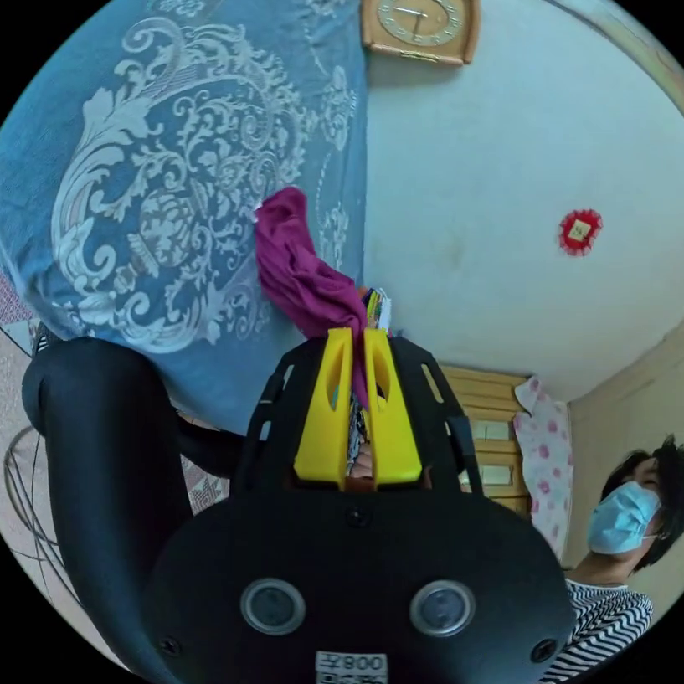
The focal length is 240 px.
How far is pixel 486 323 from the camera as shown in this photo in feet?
8.00

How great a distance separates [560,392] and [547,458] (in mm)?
1519

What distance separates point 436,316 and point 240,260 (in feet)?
8.10

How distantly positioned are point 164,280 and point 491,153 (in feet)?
6.13

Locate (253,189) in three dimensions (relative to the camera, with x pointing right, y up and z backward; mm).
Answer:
(-214, 356, -469)

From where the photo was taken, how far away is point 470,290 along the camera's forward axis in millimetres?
2134

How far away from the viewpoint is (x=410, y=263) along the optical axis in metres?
2.08

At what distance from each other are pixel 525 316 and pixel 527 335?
0.36m

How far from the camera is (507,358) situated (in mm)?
2850

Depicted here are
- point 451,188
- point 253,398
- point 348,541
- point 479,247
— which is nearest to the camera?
point 348,541

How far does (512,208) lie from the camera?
132.6 cm

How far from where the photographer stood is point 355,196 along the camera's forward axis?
1.34 metres

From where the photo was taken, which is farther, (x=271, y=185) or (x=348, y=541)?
(x=271, y=185)

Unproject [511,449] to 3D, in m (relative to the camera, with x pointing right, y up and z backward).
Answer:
(2.386, -1.545, -2.626)

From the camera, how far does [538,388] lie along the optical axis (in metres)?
2.83

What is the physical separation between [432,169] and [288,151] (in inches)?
50.23

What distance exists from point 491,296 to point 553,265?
72.3 centimetres

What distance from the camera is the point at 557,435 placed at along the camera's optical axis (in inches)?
97.35

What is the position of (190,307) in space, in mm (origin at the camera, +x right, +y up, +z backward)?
(-271, 60, -373)

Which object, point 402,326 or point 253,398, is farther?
point 402,326

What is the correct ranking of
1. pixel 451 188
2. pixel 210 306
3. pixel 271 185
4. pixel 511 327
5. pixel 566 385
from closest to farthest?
1. pixel 210 306
2. pixel 271 185
3. pixel 451 188
4. pixel 511 327
5. pixel 566 385

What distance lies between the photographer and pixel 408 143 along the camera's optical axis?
3.951 feet

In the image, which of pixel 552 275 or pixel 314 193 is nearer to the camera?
pixel 314 193
